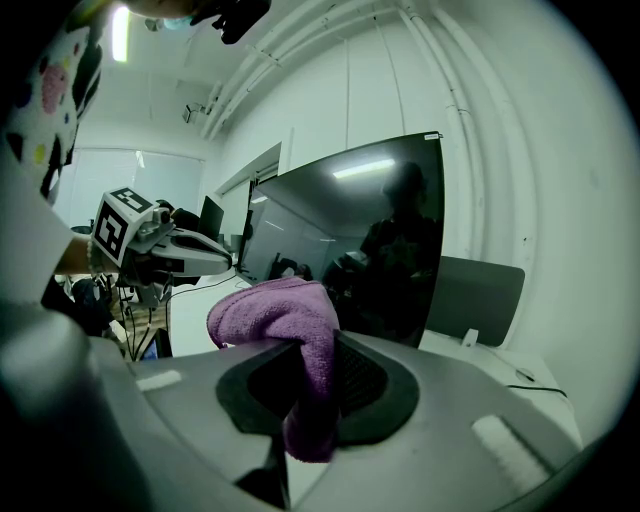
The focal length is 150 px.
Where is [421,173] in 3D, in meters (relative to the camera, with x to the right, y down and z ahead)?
(0.155, -0.124, 0.187)

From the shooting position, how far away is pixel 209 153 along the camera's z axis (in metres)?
2.225

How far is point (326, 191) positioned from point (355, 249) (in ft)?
0.481

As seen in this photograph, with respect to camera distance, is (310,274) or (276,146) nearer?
(310,274)

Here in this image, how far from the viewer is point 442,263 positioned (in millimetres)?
380

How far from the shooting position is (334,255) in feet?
0.908

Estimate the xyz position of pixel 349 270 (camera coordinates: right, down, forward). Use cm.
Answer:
(5.2, 2.5, 25.3)

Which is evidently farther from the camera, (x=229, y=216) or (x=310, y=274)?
(x=229, y=216)

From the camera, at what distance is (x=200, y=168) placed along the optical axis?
2185mm

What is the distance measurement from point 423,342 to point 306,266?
1.340 ft

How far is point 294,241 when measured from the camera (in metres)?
0.357

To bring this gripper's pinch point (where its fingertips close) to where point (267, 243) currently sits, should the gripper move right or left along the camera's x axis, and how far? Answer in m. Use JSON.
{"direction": "left", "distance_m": 0.142}

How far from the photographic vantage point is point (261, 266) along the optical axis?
434mm

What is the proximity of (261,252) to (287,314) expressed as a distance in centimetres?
38.0

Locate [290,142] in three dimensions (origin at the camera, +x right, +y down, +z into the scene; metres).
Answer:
(-0.210, -0.853, 0.983)

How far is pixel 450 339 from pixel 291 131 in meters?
1.496

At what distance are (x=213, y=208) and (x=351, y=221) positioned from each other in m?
0.977

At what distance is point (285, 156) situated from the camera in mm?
1005

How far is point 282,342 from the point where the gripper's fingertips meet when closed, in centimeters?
2.2

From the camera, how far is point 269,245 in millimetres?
425

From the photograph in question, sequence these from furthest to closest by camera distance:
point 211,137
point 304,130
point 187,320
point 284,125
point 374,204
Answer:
1. point 211,137
2. point 284,125
3. point 304,130
4. point 187,320
5. point 374,204

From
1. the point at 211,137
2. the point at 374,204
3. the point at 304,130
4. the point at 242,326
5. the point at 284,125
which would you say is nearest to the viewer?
the point at 242,326

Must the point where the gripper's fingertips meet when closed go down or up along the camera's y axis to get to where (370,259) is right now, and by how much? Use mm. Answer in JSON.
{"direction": "up", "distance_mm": 47}

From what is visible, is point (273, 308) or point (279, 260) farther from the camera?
point (279, 260)

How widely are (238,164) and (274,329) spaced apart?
2.213 metres

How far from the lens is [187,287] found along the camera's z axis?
632 mm

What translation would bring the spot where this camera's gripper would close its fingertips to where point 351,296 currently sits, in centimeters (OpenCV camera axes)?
(6.1, 1.4, 13.6)
